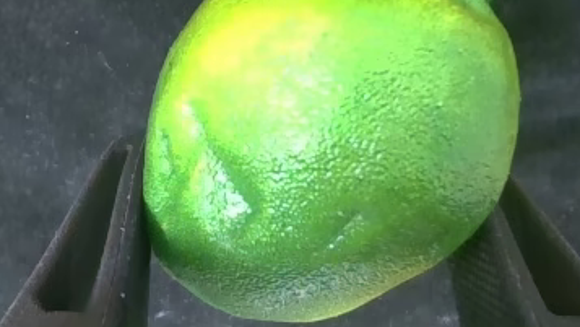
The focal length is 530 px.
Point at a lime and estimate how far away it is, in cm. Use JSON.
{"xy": [328, 121], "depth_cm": 8.0}
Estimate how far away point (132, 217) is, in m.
0.102
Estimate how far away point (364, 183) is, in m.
0.083
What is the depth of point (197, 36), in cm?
9.1
